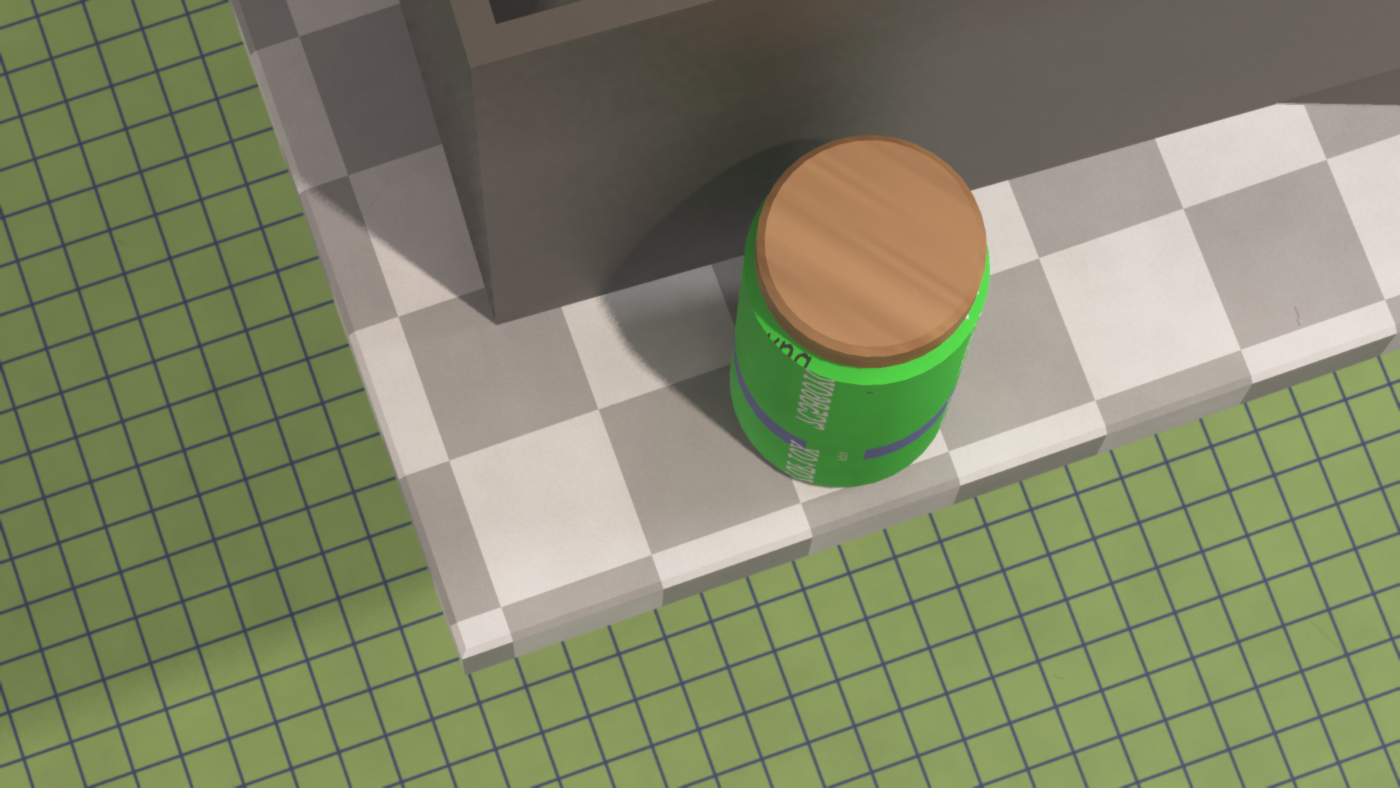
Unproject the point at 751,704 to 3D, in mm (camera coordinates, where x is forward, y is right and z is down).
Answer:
(2030, 27, 160)

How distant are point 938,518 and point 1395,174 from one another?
37.32 inches

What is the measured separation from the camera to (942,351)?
97.8cm

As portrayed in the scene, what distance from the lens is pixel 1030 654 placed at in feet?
6.691

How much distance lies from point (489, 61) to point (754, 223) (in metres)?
0.119

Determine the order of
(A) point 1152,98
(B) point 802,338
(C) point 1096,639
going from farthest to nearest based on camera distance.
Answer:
1. (C) point 1096,639
2. (A) point 1152,98
3. (B) point 802,338

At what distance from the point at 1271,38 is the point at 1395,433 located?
1043mm

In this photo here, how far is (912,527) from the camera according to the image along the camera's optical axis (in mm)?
2055

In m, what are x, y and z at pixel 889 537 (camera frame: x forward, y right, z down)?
(2.053, 0.099, 0.075)

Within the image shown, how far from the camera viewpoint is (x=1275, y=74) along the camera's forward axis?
109.4cm

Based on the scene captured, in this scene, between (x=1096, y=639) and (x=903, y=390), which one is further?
(x=1096, y=639)

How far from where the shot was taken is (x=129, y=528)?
2045 mm

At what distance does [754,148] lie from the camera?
1.014 meters

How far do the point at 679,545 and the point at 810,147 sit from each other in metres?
0.127

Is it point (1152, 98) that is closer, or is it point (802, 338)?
point (802, 338)

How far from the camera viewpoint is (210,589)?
203.8 centimetres

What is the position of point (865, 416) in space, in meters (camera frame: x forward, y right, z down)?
(1.009, 0.042, 0.006)

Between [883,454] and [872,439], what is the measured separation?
0.021 metres

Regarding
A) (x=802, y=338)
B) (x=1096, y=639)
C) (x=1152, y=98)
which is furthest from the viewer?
(x=1096, y=639)

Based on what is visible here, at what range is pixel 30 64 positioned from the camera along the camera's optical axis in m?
2.106

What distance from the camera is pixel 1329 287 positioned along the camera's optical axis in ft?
3.645

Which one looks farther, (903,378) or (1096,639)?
(1096,639)

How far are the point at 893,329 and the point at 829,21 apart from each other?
79 millimetres
